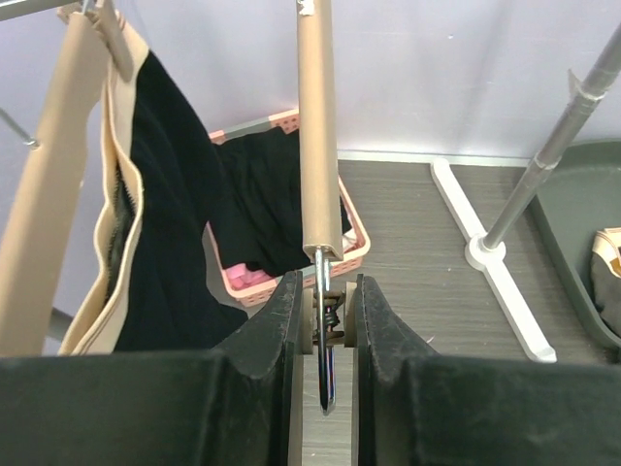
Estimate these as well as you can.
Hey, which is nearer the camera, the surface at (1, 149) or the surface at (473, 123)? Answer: the surface at (1, 149)
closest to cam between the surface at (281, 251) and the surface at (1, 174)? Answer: the surface at (1, 174)
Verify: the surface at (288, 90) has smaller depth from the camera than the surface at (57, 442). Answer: no
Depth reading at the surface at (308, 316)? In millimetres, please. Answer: 121 mm
